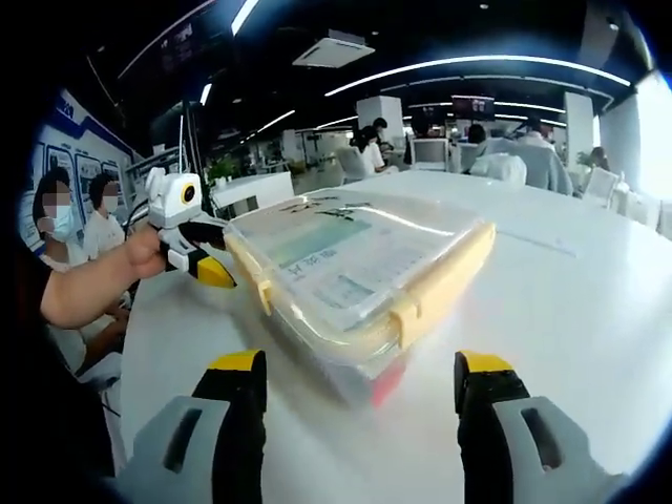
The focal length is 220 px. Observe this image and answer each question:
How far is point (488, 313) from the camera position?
181mm

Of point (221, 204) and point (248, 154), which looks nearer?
point (221, 204)

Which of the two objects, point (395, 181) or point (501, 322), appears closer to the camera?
point (501, 322)

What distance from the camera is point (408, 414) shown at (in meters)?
0.114

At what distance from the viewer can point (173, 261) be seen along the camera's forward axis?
195mm

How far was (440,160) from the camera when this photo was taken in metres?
2.277

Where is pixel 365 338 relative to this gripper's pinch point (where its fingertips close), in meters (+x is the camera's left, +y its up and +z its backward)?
(0.008, 0.025, 0.048)

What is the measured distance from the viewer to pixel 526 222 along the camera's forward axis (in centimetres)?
36.0

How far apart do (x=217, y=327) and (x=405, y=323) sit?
0.707 feet

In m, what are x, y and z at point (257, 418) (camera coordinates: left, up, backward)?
(0.039, -0.063, -0.064)

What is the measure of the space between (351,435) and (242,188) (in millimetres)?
2072

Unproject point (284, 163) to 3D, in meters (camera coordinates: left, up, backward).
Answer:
(1.762, 2.230, -4.780)

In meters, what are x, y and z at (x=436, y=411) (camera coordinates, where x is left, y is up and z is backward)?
(-0.051, -0.100, -0.113)

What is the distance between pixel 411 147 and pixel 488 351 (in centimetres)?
263.6

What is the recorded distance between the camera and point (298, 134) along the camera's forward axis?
183.43 inches

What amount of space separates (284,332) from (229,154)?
17.608ft

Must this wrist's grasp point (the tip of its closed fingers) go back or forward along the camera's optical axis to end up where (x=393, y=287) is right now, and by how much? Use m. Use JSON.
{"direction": "back", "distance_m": 0.030}

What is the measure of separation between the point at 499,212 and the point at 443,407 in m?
0.447

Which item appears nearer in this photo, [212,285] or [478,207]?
[212,285]

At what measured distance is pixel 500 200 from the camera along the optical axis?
50.1cm

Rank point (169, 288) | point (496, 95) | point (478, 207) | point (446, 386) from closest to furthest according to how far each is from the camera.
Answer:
point (446, 386), point (169, 288), point (478, 207), point (496, 95)

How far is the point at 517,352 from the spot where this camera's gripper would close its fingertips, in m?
0.121

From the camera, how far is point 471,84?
3268 millimetres

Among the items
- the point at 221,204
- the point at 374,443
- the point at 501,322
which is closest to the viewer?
the point at 374,443

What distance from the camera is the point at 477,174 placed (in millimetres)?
945

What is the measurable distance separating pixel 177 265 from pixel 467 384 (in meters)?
0.286

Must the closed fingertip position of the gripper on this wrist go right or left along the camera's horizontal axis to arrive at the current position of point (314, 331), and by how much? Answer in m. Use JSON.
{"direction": "left", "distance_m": 0.028}
